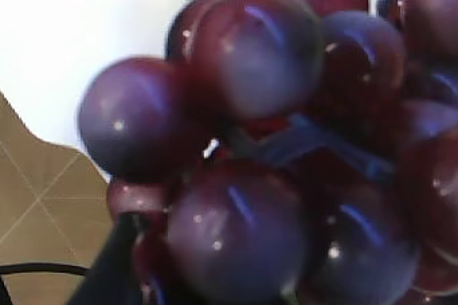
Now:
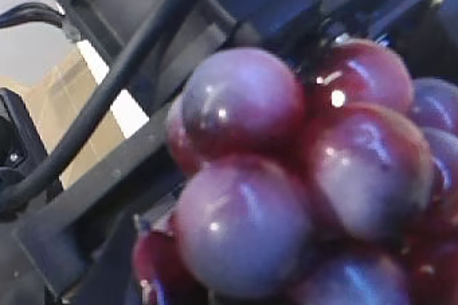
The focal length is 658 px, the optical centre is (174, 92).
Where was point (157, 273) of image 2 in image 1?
on the gripper
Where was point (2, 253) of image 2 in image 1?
out of view
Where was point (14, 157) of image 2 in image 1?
out of view
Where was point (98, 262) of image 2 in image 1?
on the gripper
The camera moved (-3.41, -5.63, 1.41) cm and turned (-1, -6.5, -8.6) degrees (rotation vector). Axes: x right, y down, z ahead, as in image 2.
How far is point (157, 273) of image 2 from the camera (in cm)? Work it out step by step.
Same point in image 1: it moves with the camera, so can't triangulate
Estimated depth ≈ 9.1 cm
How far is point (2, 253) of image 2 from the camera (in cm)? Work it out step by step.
Same point in image 1: out of view, so can't triangulate
Estimated depth ≈ 55.9 cm
